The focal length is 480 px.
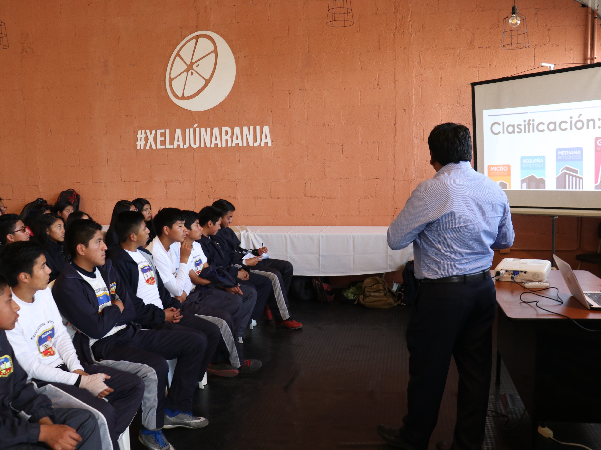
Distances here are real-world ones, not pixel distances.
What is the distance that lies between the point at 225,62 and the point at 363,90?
1502mm

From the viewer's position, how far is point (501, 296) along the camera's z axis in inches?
91.9

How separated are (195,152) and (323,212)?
1572mm

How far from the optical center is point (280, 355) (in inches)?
132

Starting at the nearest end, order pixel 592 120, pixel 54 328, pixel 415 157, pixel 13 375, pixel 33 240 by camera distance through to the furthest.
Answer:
pixel 13 375 < pixel 54 328 < pixel 33 240 < pixel 592 120 < pixel 415 157

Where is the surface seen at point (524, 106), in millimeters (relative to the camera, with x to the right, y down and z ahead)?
(1901, -1009, 4092)

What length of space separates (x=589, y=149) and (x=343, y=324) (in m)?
2.41

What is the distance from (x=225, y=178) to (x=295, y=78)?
1.31 m

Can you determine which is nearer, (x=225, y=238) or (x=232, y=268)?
(x=232, y=268)

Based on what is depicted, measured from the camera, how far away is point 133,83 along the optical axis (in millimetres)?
5358

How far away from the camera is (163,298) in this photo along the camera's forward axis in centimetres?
285

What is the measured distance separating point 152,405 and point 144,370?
17 cm

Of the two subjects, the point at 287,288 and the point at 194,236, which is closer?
the point at 194,236

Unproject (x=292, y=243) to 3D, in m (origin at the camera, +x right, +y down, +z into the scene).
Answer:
(-0.07, 0.17, 4.61)

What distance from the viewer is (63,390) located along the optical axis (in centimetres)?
183

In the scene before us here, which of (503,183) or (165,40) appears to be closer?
(503,183)

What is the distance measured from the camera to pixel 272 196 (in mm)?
5169

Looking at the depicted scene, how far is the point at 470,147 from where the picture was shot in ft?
6.52

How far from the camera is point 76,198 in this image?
5538 millimetres

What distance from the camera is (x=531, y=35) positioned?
447cm

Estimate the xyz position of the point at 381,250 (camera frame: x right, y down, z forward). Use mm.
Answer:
(753, 234, 4454)

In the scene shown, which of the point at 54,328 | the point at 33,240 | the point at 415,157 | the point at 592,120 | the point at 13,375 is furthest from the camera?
the point at 415,157

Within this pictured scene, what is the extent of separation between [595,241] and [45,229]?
4619 millimetres
